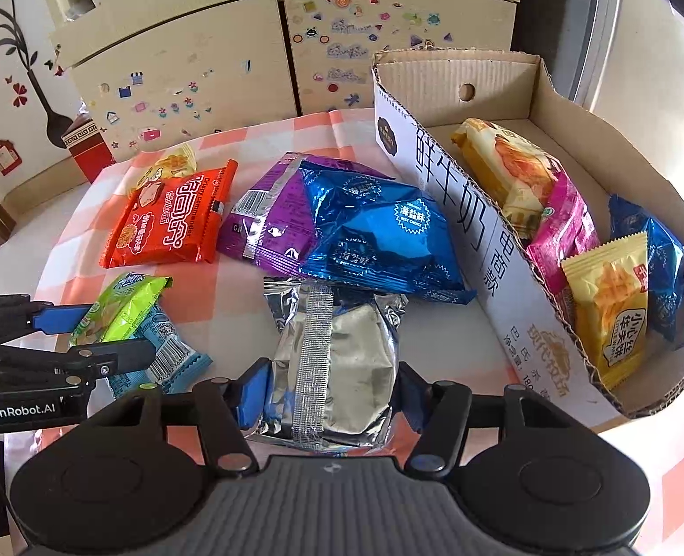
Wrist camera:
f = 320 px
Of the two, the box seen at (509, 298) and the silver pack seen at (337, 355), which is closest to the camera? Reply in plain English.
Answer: Of the box seen at (509, 298) and the silver pack seen at (337, 355), the camera is closer to the silver pack.
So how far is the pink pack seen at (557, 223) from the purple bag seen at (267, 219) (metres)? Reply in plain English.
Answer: Going straight from the pink pack seen at (557, 223) to the purple bag seen at (267, 219) covers 0.169m.
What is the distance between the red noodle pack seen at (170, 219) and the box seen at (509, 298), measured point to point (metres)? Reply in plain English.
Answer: The straight-line distance between the red noodle pack seen at (170, 219) and the box seen at (509, 298) is 0.223m.
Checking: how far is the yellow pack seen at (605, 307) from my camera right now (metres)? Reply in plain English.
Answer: The camera depth at the yellow pack seen at (605, 307) is 0.118m.
